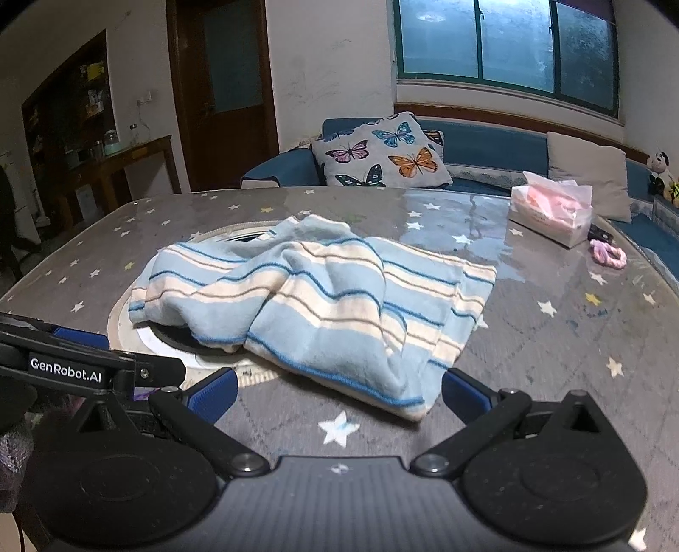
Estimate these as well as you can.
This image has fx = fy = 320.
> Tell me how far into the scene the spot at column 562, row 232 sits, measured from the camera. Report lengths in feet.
~1.2 ft
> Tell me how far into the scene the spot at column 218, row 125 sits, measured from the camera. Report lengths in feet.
~7.0 ft
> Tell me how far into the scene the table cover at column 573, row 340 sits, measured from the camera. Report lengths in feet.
~0.7 ft
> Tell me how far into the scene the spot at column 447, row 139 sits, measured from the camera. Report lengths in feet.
~5.1 ft
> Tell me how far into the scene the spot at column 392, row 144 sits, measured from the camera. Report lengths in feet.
~4.7 ft
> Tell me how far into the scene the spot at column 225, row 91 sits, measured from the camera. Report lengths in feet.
~6.6 ft
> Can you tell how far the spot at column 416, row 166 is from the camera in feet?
~4.6 ft
